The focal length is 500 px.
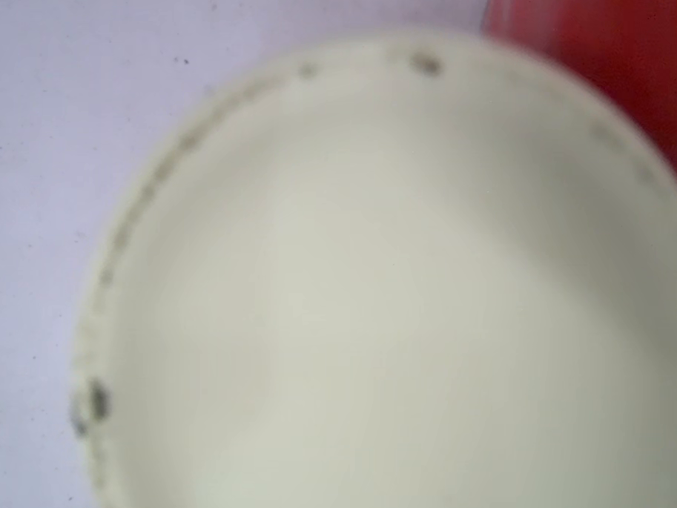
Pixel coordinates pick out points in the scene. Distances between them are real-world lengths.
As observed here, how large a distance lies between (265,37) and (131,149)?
0.049m

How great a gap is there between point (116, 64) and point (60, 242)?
0.170 feet

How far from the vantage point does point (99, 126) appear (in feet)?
0.504

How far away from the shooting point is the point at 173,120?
15.0 cm

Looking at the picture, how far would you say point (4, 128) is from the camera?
158 mm

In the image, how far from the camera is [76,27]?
0.507 ft

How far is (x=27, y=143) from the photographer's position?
0.157 m

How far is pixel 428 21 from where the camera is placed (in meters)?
0.139

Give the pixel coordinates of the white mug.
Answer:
(402, 378)

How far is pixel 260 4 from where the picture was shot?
0.146 m

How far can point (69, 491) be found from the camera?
157mm

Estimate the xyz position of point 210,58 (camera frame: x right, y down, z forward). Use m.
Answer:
(-0.036, -0.051, 0.148)

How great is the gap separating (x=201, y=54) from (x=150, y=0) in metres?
0.020

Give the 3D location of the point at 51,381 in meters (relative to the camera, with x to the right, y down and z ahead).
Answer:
(-0.088, 0.037, 0.157)
